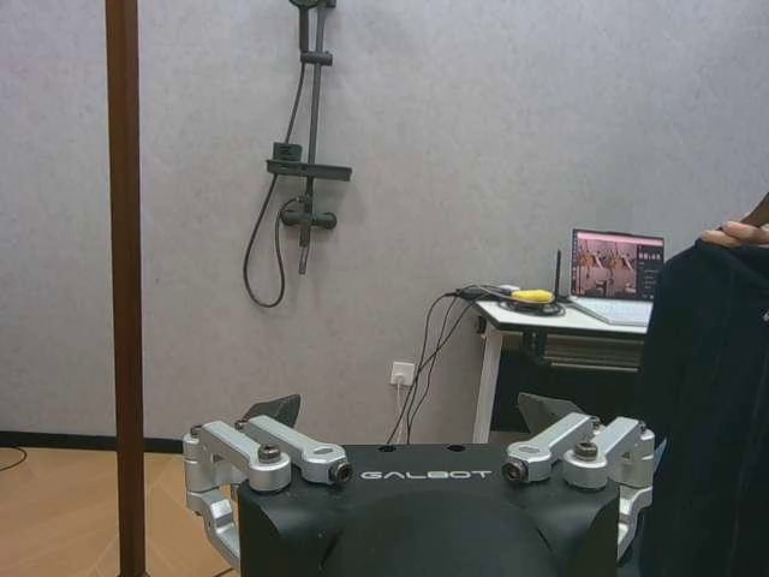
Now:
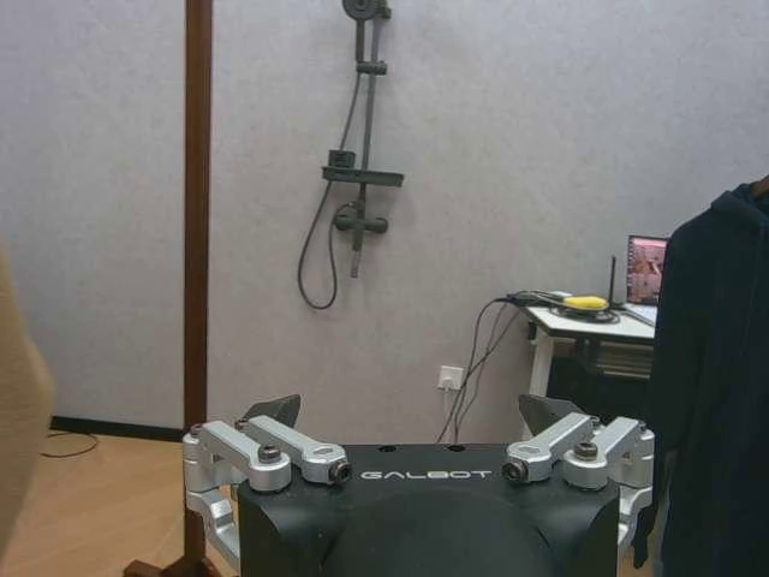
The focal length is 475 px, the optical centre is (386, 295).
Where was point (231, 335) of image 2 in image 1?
[173, 337]
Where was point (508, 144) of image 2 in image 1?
[456, 139]
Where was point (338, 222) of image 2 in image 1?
[284, 218]
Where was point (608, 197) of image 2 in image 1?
[553, 192]
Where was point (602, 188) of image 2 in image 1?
[547, 183]
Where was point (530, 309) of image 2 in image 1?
[479, 303]
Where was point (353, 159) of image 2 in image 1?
[300, 152]
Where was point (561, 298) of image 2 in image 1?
[509, 292]
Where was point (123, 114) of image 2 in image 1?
[46, 101]
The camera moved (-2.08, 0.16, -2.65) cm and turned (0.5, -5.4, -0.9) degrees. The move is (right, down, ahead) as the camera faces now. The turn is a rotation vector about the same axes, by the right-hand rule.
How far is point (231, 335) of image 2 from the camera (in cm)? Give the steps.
Same point in image 1: (173, 337)
Lens distortion: small
Without the rotation = (173, 337) rotated by (-0.5, 5.4, 0.9) degrees = (224, 337)
Disparity in x = 224 - 231 = -7 px, too small to triangulate
Estimated depth: about 183.8 cm
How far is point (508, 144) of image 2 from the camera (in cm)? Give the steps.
Same point in image 1: (456, 139)
Lens distortion: small
Without the rotation = (456, 139) rotated by (-0.5, 5.4, 0.9) degrees = (505, 142)
Disparity in x = 505 - 508 = -3 px, too small to triangulate
Estimated depth: about 167.9 cm
